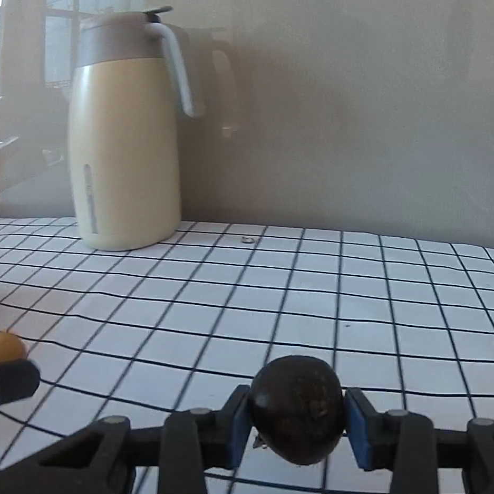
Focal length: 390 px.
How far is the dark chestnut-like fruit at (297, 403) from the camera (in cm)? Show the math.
Real size ≈ 3.9 cm
Opposite edges: (297, 355), (297, 464)
Size in pixels = 464 - 355 = 109 px
Distance from the camera = focal length * real size / size in pixels = 390 * 3.9 / 109 = 14.0 cm
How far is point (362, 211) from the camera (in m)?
0.505
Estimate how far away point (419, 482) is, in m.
0.065
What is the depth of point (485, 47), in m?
0.375
